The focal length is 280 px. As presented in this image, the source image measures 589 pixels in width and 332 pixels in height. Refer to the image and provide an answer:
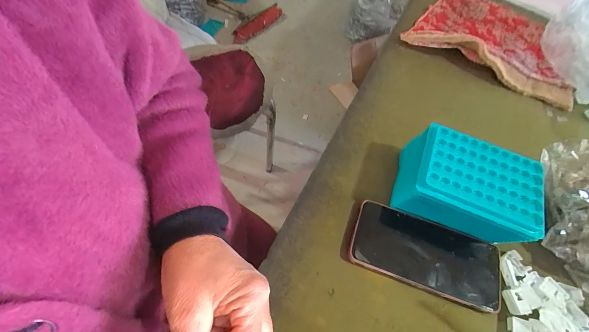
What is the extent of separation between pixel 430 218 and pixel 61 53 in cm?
36.4

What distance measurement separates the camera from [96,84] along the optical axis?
18.2cm

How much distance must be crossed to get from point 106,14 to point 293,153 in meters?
1.00

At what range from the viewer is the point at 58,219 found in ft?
0.58

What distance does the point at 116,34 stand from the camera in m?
0.21

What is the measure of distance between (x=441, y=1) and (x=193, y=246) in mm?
607

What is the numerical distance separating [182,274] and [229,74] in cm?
66.3

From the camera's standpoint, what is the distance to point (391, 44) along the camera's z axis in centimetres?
50.8

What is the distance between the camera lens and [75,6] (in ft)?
0.51

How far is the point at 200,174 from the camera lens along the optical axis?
257mm

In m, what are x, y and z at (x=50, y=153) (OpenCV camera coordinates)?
(-0.138, -0.007, 0.158)

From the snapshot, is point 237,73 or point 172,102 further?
point 237,73

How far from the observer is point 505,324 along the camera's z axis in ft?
0.99

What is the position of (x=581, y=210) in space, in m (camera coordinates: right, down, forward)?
(0.329, 0.051, 0.320)

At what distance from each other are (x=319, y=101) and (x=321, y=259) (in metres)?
1.16

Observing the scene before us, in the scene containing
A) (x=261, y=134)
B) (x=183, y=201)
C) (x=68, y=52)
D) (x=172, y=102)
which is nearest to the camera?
(x=68, y=52)

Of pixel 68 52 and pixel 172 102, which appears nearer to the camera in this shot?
pixel 68 52

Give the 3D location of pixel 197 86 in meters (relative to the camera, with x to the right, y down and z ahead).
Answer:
(-0.112, -0.092, 0.324)

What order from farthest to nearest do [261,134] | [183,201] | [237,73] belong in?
1. [261,134]
2. [237,73]
3. [183,201]

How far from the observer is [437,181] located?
294mm

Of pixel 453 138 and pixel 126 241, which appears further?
pixel 453 138

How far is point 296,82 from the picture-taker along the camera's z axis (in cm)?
140.7

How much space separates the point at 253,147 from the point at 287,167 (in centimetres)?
23.8
